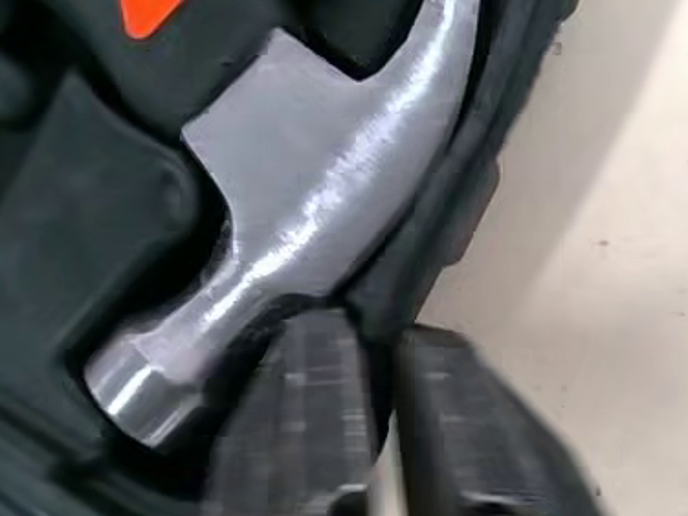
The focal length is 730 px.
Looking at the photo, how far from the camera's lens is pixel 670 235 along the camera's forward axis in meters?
0.130

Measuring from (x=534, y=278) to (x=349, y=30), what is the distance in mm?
55

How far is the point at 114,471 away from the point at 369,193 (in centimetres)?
5.9

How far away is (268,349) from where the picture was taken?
97 mm

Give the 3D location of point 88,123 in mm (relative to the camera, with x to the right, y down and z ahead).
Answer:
(-41, -21, 117)

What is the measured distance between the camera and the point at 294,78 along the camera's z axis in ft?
0.359

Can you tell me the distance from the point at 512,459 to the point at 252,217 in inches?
1.95

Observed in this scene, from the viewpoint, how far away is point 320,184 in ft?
0.346

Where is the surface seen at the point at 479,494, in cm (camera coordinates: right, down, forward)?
(1.2, 2.1, 6.3)

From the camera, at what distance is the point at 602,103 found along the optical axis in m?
0.134

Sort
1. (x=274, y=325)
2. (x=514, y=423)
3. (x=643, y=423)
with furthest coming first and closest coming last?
(x=643, y=423)
(x=274, y=325)
(x=514, y=423)

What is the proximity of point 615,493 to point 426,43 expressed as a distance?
0.083m

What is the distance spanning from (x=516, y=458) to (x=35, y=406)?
3.16 inches

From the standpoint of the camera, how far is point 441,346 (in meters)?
0.094

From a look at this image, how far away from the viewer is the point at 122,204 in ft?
0.372

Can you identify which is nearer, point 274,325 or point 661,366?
point 274,325

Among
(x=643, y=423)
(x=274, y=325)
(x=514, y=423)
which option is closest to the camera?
(x=514, y=423)

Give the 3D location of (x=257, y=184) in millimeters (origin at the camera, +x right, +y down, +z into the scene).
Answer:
(-13, -11, 108)

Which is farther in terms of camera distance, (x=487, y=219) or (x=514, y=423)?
(x=487, y=219)

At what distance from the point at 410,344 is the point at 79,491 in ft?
0.184

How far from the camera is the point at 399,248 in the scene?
0.344ft

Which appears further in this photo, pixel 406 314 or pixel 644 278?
pixel 644 278

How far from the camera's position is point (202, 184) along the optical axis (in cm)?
11.2
